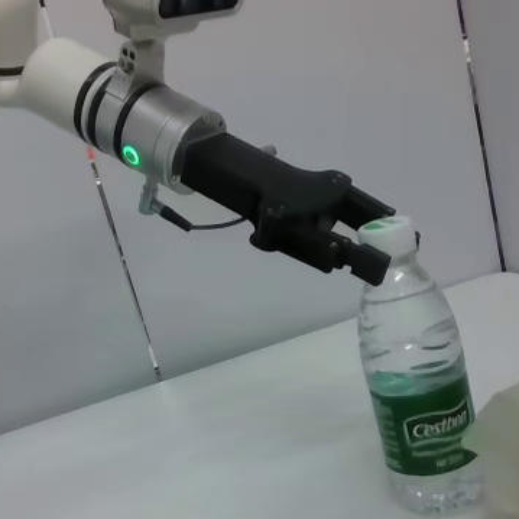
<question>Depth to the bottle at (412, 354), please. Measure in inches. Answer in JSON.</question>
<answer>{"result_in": 20.0}</answer>
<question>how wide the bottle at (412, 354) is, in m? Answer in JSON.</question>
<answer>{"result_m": 0.059}</answer>
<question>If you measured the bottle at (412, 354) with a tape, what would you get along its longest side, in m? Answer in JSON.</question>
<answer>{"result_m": 0.188}</answer>
